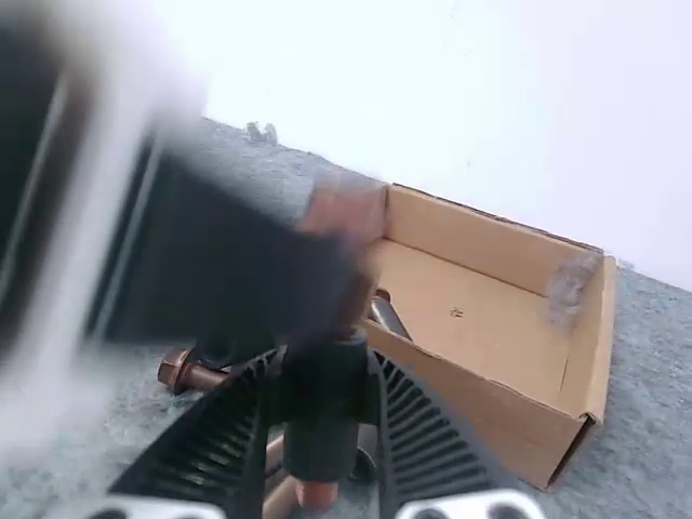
Depth of pixel 526,36 from the viewer, in m? No need to be exact. Format: JSON
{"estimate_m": 0.37}
Work out how far the dark cylindrical sleeve @ 321,434 is from the camera's viewpoint. Use m. No need to be exact. Format: JSON
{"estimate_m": 0.11}
how far away is the open brown cardboard box @ 492,252 from the camera in this shot
Use m. No need to be exact. Format: JSON
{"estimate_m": 0.32}
Depth estimate for pixel 384,265, please. Use m. No need to be exact. Format: JSON
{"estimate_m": 0.32}
Checking: how far is pixel 451,36 from my camera right now, in m? No need to be exact. Format: JSON
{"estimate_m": 0.40}
distance camera pixel 456,146
Use m. No need to be exact. Format: JSON
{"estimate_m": 0.43}
Work out how far pixel 460,381 is from the camera's viewpoint. Use m. No need to be exact. Format: JSON
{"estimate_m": 0.19}
Which of pixel 521,158 and pixel 241,423 is at the front, depth-wise? Format: JSON
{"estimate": "pixel 241,423"}
